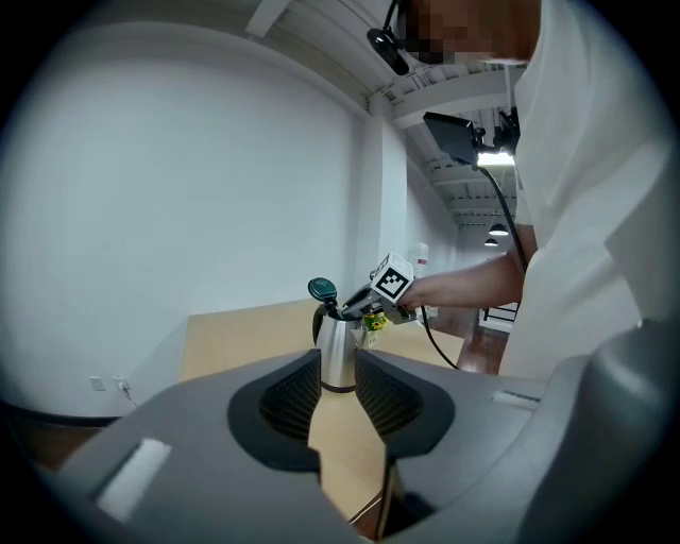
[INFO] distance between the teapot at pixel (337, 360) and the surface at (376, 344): 31.1 centimeters
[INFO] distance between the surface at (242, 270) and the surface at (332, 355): 77.8 centimeters
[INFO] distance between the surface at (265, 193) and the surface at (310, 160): 44.7 centimeters
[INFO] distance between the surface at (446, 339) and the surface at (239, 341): 90.2 centimeters
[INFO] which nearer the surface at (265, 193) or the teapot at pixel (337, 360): the teapot at pixel (337, 360)
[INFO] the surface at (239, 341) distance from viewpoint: 54.7 centimeters
